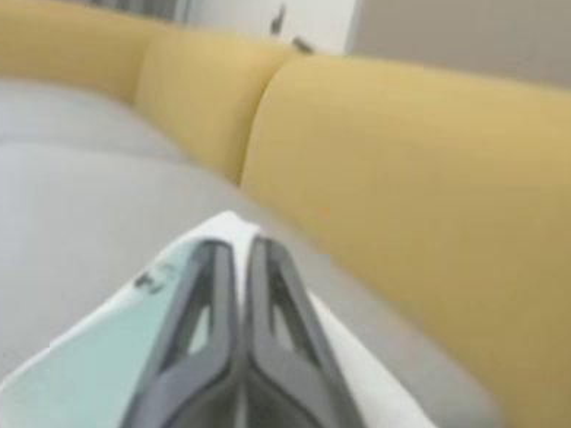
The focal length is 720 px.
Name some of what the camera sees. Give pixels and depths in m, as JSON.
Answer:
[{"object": "yellow backrest", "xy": [543, 259], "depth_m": 0.816}]

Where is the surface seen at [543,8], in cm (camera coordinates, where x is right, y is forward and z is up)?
(46.6, 131.6, 37.3)

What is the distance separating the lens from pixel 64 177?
47.41 inches

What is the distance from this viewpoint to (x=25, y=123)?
1694 millimetres

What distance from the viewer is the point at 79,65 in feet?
8.761

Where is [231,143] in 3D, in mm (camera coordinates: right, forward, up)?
(-131, 1711, 168)

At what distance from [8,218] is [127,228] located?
6.47 inches

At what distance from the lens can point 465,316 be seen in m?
0.915

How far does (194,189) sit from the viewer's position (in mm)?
1368

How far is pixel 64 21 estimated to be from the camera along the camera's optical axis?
8.680 ft

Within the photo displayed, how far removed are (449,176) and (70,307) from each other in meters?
0.541

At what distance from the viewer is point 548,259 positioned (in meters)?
0.812

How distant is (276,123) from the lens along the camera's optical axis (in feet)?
5.048
